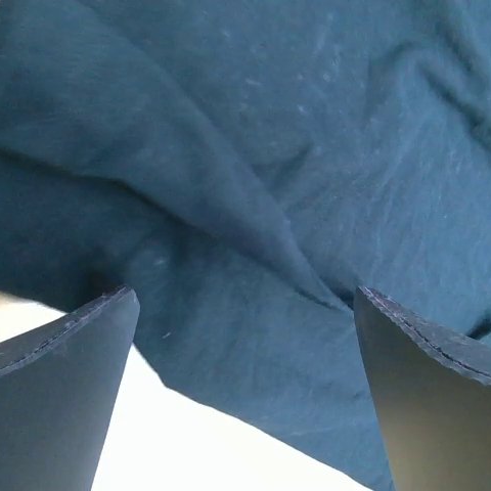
Along where the gripper points, the separation between its tips and the large black cloth t-shirt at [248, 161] is 6 cm.
